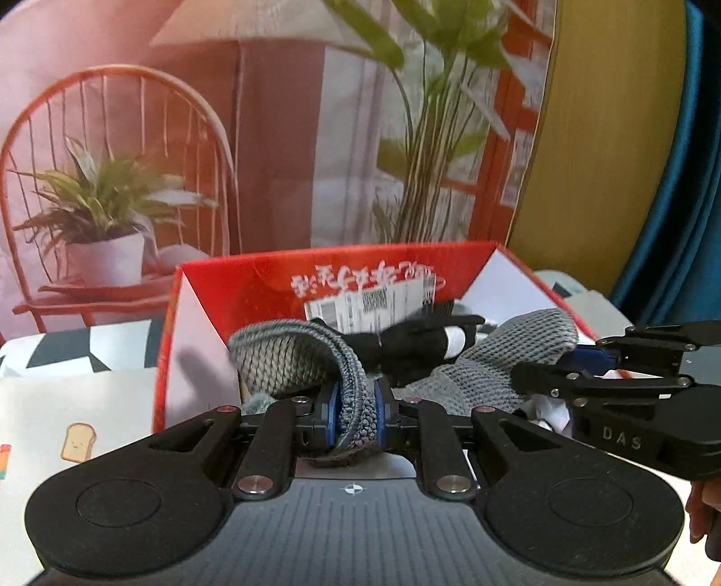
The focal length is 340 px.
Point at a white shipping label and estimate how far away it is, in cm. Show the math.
Pixel: (366, 310)
Opposite edges: (322, 319), (434, 297)
Apparent span = √((434 − 322)² + (319 − 297)²) = 114 px
Real span ≈ 11.3 cm
Depth = focal length × real span / apparent span = 340 × 11.3 / 114 = 33.7 cm
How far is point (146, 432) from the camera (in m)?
0.247
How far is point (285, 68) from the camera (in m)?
0.335
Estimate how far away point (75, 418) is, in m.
0.237
